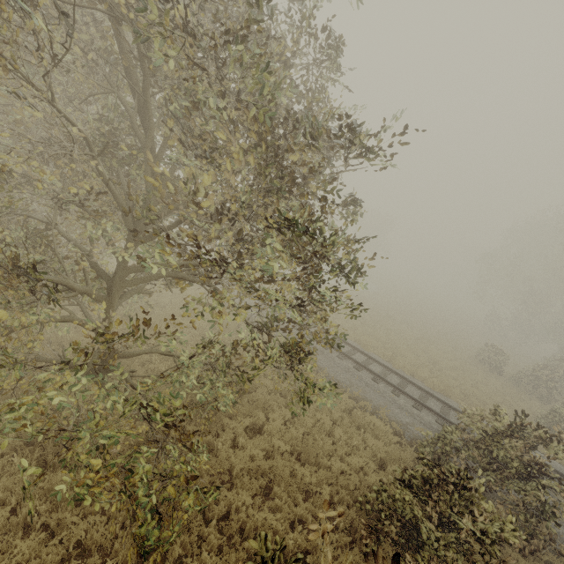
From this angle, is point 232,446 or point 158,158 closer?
point 158,158

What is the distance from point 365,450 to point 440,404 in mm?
6163

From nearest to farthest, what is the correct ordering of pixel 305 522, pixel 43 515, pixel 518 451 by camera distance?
pixel 43 515 → pixel 305 522 → pixel 518 451

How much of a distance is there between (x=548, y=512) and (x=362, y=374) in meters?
7.37

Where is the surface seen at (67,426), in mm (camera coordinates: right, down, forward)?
(-5080, 3411, 6676)

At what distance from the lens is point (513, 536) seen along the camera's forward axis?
5.53 m

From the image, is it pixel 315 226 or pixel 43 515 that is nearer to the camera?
pixel 315 226

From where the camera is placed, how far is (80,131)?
450 centimetres

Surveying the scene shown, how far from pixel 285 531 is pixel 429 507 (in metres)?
3.18

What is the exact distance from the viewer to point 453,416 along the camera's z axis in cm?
1273

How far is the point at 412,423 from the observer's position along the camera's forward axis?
37.6ft

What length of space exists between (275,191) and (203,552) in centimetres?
689

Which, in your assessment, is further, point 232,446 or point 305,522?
point 232,446

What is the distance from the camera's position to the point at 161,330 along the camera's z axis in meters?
12.0

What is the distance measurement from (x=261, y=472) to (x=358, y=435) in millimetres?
4260

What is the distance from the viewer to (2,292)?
407 centimetres

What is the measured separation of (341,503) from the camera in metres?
7.55

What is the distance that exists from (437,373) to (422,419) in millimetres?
7549

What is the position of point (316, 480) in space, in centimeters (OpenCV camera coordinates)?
(92, 524, 744)

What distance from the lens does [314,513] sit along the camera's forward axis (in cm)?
705

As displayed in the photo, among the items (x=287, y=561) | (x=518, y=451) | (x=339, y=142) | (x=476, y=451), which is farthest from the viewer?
(x=476, y=451)

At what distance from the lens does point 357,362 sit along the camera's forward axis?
14344mm
